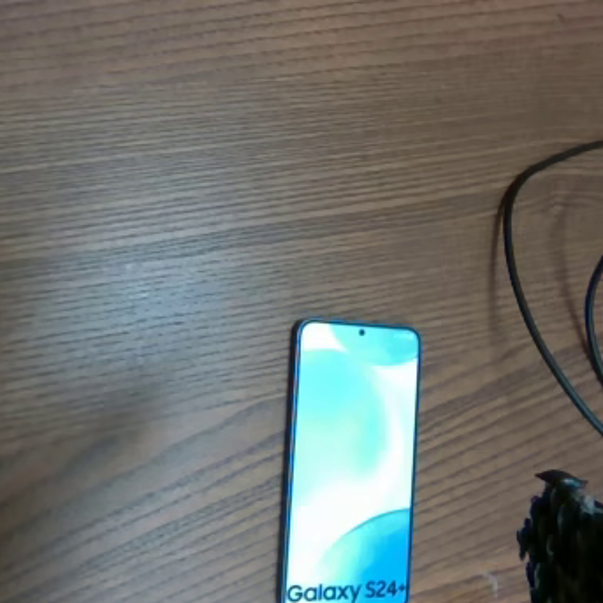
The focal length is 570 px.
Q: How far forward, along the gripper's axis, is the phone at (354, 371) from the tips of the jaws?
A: 19.4 centimetres
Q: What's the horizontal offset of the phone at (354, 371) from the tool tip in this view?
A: Right: 7.4 centimetres
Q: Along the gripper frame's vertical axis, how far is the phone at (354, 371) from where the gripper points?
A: Down: 9.0 centimetres
